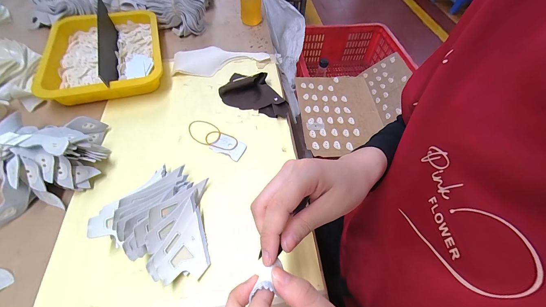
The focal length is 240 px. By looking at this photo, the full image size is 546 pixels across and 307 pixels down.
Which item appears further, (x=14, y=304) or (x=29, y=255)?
(x=29, y=255)

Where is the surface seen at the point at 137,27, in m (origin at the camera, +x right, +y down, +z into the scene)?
(-0.301, -0.282, 0.526)

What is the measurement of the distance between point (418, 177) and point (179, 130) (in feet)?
1.151

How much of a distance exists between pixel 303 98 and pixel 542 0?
0.585 metres

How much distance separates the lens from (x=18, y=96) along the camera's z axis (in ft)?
1.293

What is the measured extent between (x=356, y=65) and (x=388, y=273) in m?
1.074

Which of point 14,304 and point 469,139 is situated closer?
point 469,139

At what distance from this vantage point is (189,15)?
0.517m

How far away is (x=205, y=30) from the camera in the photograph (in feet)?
1.875

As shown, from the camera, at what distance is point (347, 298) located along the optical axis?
1.138 ft

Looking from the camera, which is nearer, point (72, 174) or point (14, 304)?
point (14, 304)

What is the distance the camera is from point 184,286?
26.9 centimetres

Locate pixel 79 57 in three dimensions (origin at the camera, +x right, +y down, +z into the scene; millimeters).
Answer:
(-374, -185, 457)

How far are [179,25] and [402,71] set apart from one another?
0.774 meters

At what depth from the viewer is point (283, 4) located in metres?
0.782

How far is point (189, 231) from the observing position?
0.295 m

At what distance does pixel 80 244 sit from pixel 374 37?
1197 millimetres

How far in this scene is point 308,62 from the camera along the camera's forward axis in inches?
44.20

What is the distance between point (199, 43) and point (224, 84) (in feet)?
0.493

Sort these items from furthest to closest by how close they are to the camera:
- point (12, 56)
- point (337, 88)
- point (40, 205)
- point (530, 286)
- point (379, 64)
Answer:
1. point (379, 64)
2. point (337, 88)
3. point (12, 56)
4. point (40, 205)
5. point (530, 286)

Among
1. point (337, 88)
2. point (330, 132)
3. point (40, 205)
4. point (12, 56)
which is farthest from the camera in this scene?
point (337, 88)

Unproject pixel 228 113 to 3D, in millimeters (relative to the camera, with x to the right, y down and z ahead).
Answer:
(-78, -70, 419)

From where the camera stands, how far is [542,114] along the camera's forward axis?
15.9cm
